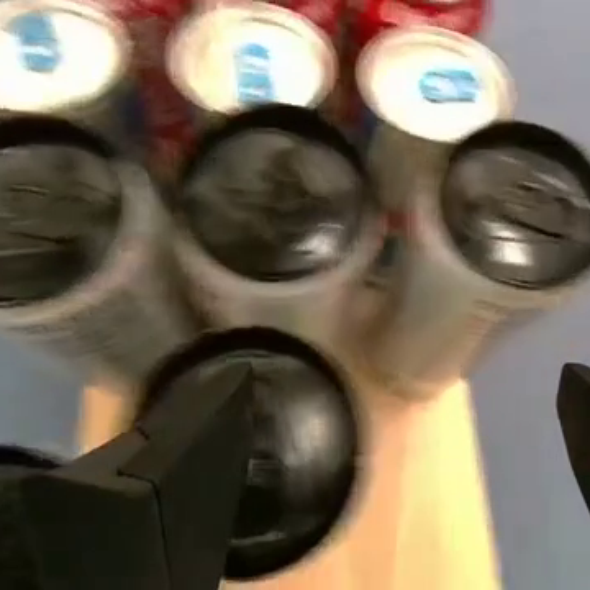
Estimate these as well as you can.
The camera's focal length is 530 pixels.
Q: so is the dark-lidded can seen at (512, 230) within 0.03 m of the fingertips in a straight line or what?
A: No.
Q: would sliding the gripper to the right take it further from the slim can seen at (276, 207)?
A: Yes.
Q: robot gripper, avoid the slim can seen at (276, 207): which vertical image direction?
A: Down.
